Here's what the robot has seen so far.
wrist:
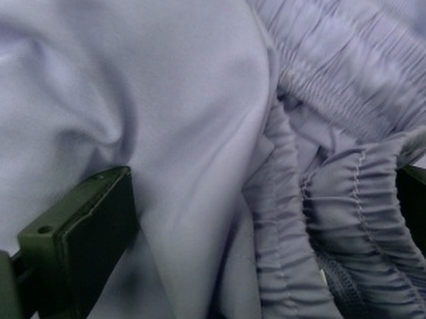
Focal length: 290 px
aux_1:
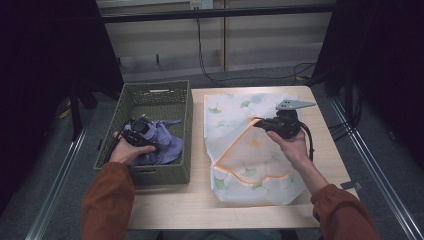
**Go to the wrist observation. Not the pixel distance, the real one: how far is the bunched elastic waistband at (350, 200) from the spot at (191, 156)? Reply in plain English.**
About 4.9 centimetres.

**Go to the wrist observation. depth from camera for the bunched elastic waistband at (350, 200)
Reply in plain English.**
The bunched elastic waistband at (350, 200) sits about 7.9 centimetres away.

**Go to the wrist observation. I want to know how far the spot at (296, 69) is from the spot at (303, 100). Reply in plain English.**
My estimate is 1.0 centimetres.

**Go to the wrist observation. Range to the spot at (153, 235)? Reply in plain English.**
About 9.2 centimetres from the camera.

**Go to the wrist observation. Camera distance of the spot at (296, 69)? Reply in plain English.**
The camera is 9.0 centimetres from the spot at (296, 69).

